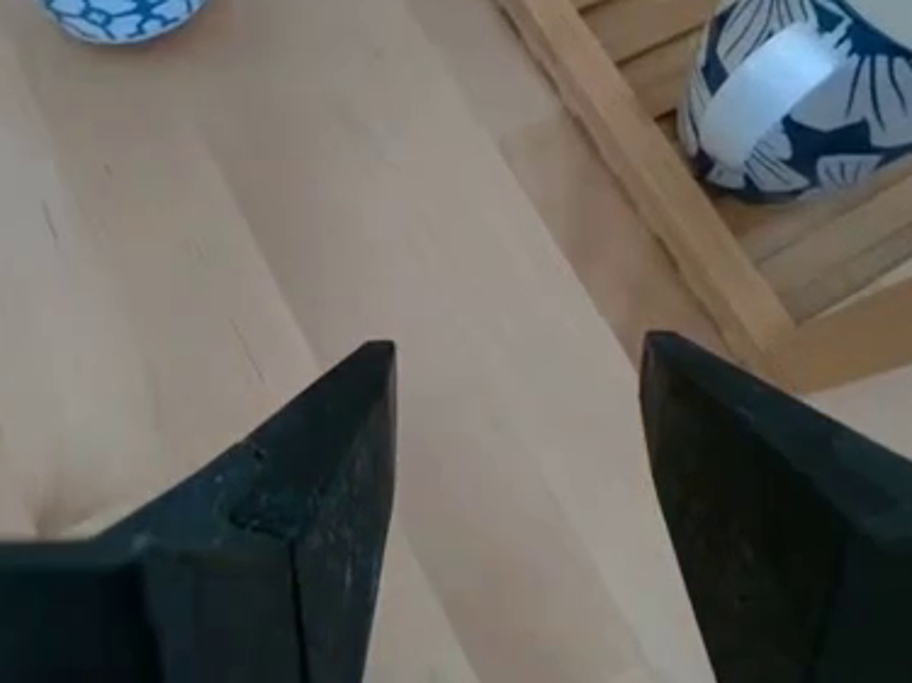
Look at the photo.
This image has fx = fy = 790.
Query: Going 5 cm along the direction the fingers point: short of the handle at (796,61) still?
Result: Yes
Query: Whether the handle at (796,61) is to the gripper's right.
Result: Yes
